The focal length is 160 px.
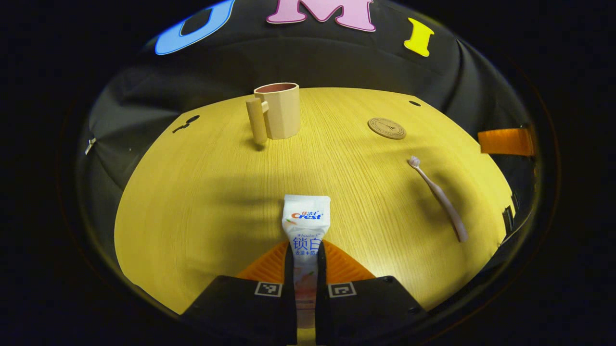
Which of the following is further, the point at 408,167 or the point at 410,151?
the point at 410,151

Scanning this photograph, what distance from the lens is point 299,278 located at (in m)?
0.090

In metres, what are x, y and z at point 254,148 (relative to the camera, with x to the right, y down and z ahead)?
(-0.091, -0.054, 0.251)

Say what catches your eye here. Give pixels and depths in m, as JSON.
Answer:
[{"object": "desk", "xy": [202, 192], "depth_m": 0.190}, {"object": "cup", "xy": [279, 110], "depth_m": 0.220}, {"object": "toothpaste", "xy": [305, 226], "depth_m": 0.132}]

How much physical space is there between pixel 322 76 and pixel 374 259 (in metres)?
0.574

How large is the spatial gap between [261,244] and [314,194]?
0.093 meters

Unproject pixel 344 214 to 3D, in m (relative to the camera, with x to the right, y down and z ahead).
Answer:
(0.043, 0.050, 0.170)

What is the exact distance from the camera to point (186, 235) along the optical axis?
14.2cm

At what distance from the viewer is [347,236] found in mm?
152

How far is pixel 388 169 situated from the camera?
0.214 meters

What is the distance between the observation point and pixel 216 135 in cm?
29.1

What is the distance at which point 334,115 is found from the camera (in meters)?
0.321

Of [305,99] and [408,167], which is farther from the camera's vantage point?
[305,99]

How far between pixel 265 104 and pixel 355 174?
0.583 ft

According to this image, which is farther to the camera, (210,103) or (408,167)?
(210,103)

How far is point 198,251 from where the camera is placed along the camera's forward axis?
0.431 feet

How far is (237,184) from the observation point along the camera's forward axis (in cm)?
20.0

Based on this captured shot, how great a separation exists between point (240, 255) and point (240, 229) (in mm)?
36
